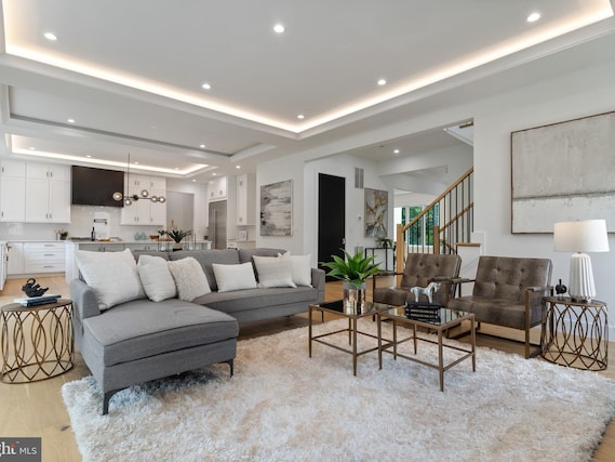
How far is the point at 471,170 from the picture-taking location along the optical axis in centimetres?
500

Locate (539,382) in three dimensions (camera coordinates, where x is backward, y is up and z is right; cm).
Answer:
(-238, -107, 164)

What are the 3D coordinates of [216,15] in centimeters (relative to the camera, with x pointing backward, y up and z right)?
(-298, 187, -79)

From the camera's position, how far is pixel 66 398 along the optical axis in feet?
7.14

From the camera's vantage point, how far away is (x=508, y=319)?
2.90m

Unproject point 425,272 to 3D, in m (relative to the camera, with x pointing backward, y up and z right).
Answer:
(-4.02, -0.49, 1.39)

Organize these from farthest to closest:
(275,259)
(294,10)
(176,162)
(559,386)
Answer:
(176,162), (275,259), (294,10), (559,386)

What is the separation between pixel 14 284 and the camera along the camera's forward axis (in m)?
6.96

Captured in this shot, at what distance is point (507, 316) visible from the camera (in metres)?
2.91

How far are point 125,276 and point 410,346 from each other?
2610mm

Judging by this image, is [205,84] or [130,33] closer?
[130,33]

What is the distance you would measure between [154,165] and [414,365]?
8362mm

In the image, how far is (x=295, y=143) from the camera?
6.31m

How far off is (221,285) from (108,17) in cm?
265

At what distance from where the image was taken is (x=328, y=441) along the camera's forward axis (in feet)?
5.64

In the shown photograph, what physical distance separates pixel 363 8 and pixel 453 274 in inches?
111

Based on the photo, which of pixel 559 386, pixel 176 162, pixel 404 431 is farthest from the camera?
pixel 176 162

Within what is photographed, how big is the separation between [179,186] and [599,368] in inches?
404

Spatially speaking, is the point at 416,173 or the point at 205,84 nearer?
the point at 205,84

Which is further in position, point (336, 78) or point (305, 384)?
point (336, 78)

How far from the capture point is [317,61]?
375cm

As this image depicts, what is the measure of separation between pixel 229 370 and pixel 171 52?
3.19 m

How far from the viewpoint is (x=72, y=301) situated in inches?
111
